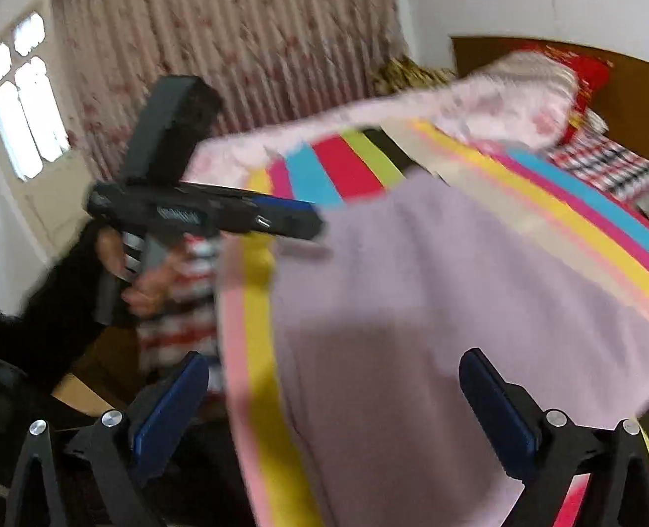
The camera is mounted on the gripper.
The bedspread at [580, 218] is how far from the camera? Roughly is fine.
30 cm
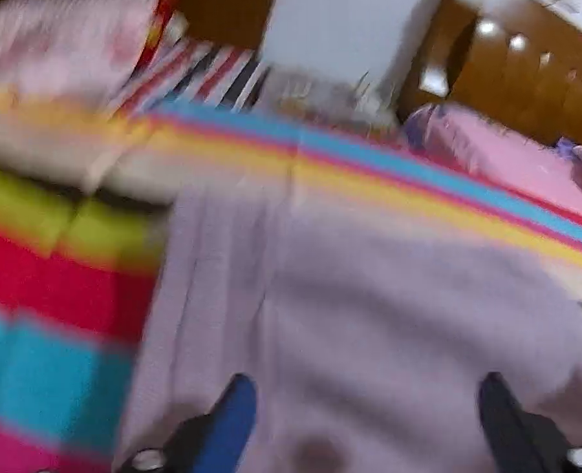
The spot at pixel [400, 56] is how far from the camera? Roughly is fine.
158 cm
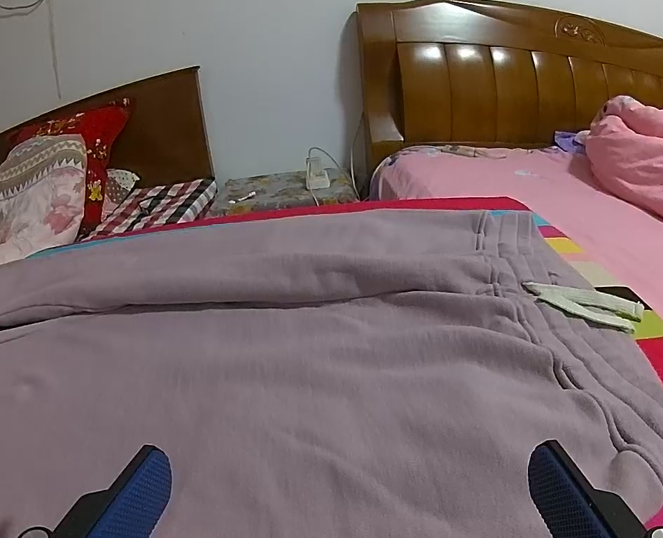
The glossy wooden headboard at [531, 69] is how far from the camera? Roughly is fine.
149 cm
